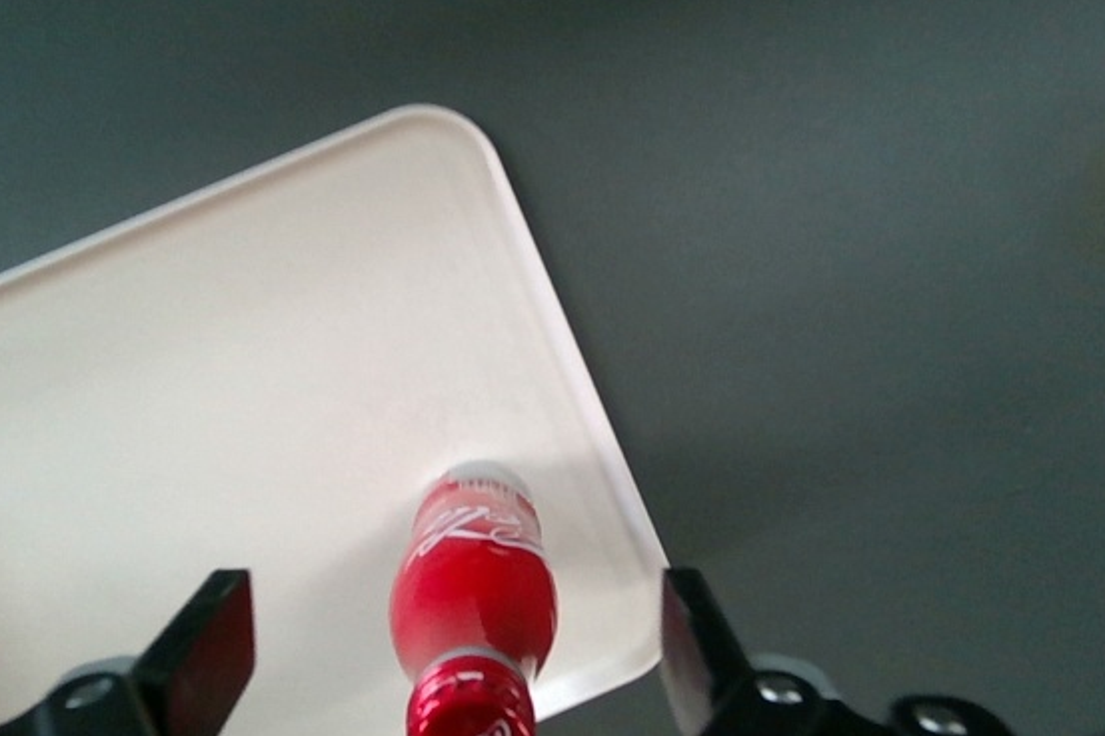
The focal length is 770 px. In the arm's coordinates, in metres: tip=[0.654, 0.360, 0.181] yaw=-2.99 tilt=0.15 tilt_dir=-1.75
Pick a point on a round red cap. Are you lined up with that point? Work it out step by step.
Round red cap: at (472, 723)
Going straight down, the gripper lands at: (457, 451)
Error right in the image ≈ 0.004 m
Error up in the image ≈ -0.035 m
Image right, in the arm's axes = (cos(yaw), sin(yaw)) = (cos(-2.99), sin(-2.99)) = (-0.989, -0.151)
Image up, in the arm's axes = (-sin(yaw), cos(yaw)) = (0.151, -0.989)
Move = error right × image right + error up × image up = 0.004 × (-0.989, -0.151) + (-0.035) × (0.151, -0.989) = (-0.009, 0.034) m
Goal = tip + move = (0.654, 0.360) + (-0.009, 0.034) = (0.645, 0.394) m
Length of the move = √((-0.009)² + 0.034²) = 0.035 m
Lined up (within 0.02 m)? 0.035 ≥ 0.02, so no
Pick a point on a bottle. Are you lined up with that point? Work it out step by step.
Bottle: at (472, 599)
Going straight down, the gripper lands at: (457, 451)
Error right in the image ≈ 0.005 m
Error up in the image ≈ -0.022 m
Image right, in the arm's axes = (cos(yaw), sin(yaw)) = (cos(-2.99), sin(-2.99)) = (-0.989, -0.151)
Image up, in the arm's axes = (-sin(yaw), cos(yaw)) = (0.151, -0.989)
Move = error right × image right + error up × image up = 0.005 × (-0.989, -0.151) + (-0.022) × (0.151, -0.989) = (-0.008, 0.021) m
Goal = tip + move = (0.654, 0.360) + (-0.008, 0.021) = (0.646, 0.381) m
Length of the move = √((-0.008)² + 0.021²) = 0.022 m
Lined up (within 0.02 m)? 0.022 ≥ 0.02, so no
